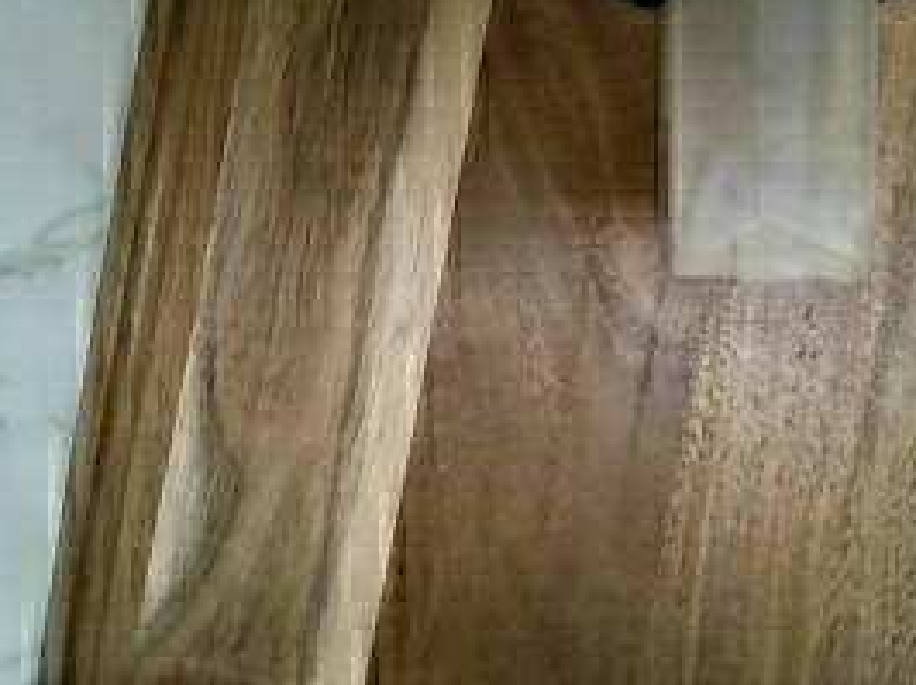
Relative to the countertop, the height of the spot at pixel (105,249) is 0.0 inches.
